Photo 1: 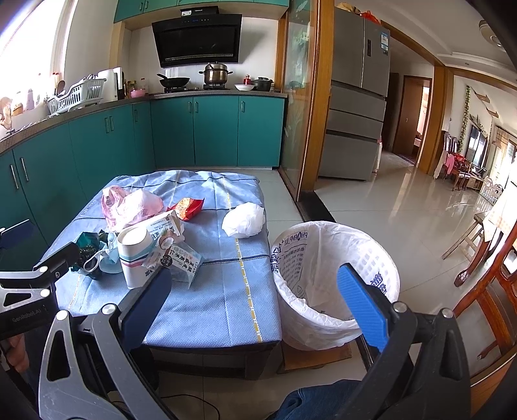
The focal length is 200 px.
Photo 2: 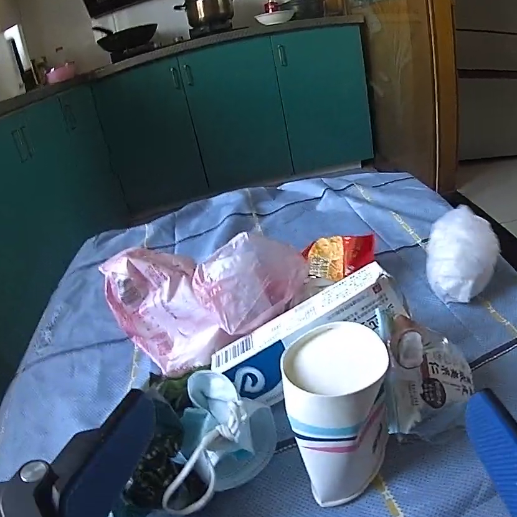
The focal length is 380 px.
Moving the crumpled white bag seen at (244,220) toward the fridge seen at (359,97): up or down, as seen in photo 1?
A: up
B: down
A
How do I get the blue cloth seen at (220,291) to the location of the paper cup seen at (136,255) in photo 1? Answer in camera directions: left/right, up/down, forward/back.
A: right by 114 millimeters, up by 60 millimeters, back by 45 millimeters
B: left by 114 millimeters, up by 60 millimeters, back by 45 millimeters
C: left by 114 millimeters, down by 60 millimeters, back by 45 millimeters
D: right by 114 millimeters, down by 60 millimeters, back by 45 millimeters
B
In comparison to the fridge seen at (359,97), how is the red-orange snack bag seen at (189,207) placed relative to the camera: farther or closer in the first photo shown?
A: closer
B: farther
A
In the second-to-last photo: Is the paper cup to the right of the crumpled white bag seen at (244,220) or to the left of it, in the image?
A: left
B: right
A
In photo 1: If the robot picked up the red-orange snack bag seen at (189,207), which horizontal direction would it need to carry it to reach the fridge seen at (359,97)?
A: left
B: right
B
